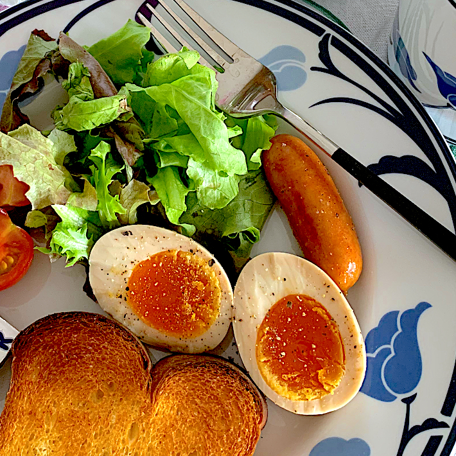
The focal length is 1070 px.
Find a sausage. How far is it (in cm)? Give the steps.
Pixel: (313, 208)
Edge pixels: (275, 136), (352, 283)
Span in the image = sqrt((352 - 275)**2 + (283 - 136)**2) = 166 px
Real span ~ 5.3 cm
Depth = focal length * real span / span in the image = 1070 * 5.3 / 166 = 34.2 cm
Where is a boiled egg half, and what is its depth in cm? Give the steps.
Pixel: (297, 333)
Edge pixels: (259, 256), (333, 410)
Span in the image = sqrt((333 - 259)**2 + (410 - 256)**2) = 171 px
Real span ~ 5.4 cm
Depth = focal length * real span / span in the image = 1070 * 5.4 / 171 = 33.8 cm
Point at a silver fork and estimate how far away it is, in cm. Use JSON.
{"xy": [263, 97], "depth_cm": 35.7}
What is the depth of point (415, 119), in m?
0.346
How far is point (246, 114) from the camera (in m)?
0.355
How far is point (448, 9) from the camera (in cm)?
30.6
